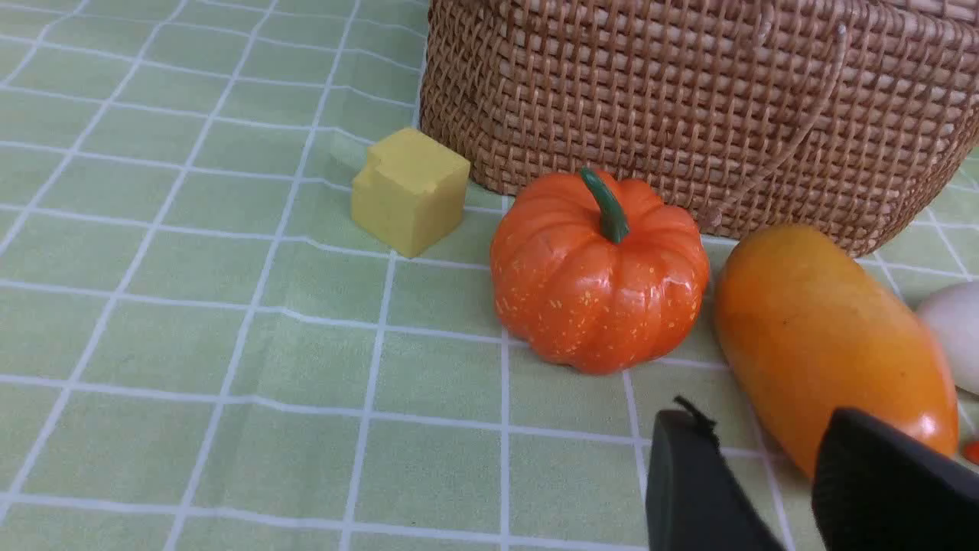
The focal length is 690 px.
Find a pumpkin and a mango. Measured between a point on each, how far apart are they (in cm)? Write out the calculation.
Pumpkin: pixel (596, 276), depth ≈ 23.1 cm
Mango: pixel (825, 337), depth ≈ 23.1 cm
Gap in the image plane ≈ 7.8 cm
Depth gap = 23.1 − 23.1 = 0.0 cm
Straight-line distance = √(gap in the image plane² + depth gap²) = √(7.8² + 0.0²) = 7.8 cm
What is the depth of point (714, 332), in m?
0.295
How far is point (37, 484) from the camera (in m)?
0.202
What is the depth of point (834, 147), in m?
0.301
